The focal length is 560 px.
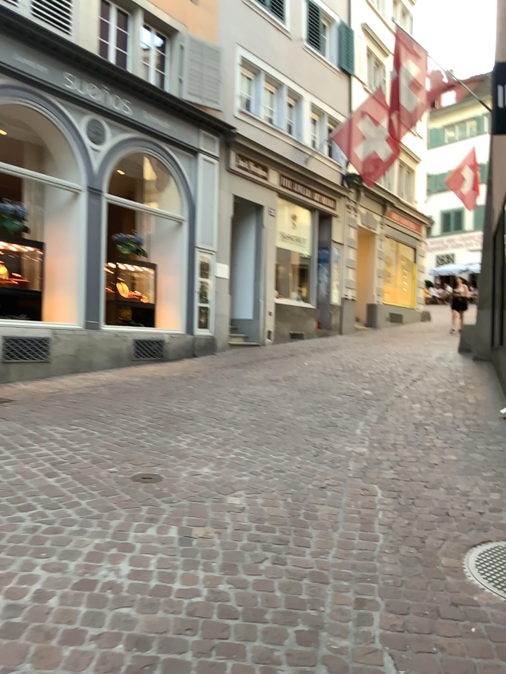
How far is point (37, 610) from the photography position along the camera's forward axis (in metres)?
2.02

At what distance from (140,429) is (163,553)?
206cm

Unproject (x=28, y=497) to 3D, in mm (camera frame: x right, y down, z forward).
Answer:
(-1180, 890, 2967)

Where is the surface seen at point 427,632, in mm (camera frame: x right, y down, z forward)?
(642, 1110, 2057)

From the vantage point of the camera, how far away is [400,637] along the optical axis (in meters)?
2.03

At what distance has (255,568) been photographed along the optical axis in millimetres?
2439

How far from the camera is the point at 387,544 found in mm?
2736

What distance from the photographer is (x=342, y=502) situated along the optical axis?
10.6 feet

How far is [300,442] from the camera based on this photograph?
4.45m

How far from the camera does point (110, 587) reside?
2201 mm

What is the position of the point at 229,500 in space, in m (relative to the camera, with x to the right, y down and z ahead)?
(-0.13, 0.96, 3.16)

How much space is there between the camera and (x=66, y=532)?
103 inches

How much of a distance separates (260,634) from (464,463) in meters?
2.43

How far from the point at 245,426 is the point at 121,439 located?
1.13 metres

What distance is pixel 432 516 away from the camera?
308 centimetres

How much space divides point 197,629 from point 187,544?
2.01 ft
